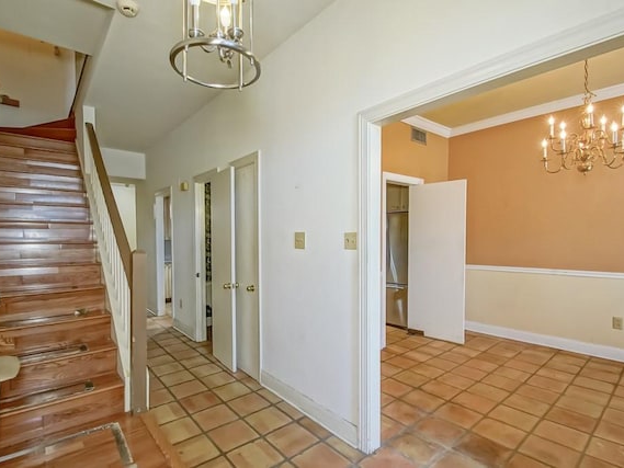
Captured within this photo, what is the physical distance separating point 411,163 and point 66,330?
4.05 meters

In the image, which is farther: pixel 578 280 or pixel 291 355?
pixel 578 280

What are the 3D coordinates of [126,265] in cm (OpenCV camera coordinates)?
(-134, 23, 225)

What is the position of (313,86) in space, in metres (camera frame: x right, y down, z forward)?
(0.01, -1.11, 2.39)

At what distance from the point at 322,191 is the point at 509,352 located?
3.07m

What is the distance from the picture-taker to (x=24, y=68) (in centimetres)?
463

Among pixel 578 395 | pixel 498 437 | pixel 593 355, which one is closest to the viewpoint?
pixel 498 437

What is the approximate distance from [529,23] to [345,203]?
1.24 meters

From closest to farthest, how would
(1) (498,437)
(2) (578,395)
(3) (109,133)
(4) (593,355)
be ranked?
1. (1) (498,437)
2. (2) (578,395)
3. (4) (593,355)
4. (3) (109,133)

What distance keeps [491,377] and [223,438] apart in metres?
2.48

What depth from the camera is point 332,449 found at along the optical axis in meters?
2.04

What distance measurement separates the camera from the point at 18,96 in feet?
14.9

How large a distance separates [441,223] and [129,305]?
11.5 ft

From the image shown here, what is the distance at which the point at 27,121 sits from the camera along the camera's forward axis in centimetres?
460

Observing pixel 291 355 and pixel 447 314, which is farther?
pixel 447 314

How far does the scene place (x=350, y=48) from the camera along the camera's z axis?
2.11 m

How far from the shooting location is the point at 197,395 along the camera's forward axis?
8.88 feet

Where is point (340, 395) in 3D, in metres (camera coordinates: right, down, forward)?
(0.19, 1.11, 2.19)

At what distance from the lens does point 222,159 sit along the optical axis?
11.4 feet

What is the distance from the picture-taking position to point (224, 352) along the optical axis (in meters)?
3.34

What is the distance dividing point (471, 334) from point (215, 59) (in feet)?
14.6

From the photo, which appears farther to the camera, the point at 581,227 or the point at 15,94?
the point at 15,94

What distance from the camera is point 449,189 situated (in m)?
3.98
